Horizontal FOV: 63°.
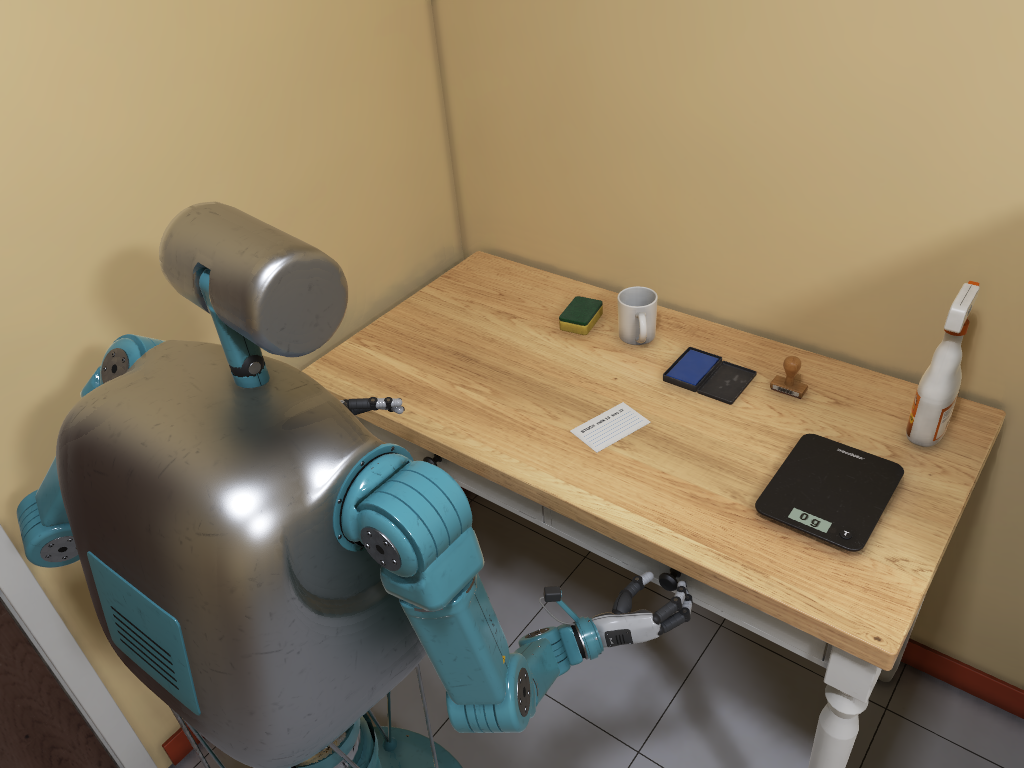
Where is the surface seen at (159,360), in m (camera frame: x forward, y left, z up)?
(0.999, 0.418, 0.028)

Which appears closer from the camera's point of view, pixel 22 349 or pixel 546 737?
pixel 22 349

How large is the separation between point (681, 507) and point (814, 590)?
0.786 feet

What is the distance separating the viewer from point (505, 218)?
6.596ft

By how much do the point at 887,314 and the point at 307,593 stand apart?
1177 mm

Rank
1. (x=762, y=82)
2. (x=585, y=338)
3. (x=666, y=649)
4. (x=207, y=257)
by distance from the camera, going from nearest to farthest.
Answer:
(x=207, y=257) < (x=762, y=82) < (x=585, y=338) < (x=666, y=649)

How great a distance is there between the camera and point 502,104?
183.2cm

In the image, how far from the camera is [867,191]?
144.4 centimetres

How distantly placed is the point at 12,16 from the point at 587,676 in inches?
67.30

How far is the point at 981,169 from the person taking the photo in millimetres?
1316

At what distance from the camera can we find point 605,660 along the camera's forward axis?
203.7cm

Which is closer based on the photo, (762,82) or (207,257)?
(207,257)

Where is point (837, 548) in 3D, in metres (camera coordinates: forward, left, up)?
(1.267, -0.489, -0.247)

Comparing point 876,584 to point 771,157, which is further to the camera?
point 771,157

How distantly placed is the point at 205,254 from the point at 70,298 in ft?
2.167

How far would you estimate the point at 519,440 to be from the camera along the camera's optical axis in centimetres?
151.8

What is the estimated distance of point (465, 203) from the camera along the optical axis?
2067 millimetres

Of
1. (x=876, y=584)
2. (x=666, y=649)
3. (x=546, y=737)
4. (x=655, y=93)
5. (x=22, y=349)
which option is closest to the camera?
(x=876, y=584)

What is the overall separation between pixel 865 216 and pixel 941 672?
1.104m

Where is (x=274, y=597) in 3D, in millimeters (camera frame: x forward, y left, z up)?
(822, 232, -208)

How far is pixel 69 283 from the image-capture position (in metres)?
1.367

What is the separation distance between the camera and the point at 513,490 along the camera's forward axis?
1468 mm

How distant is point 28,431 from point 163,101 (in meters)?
0.589
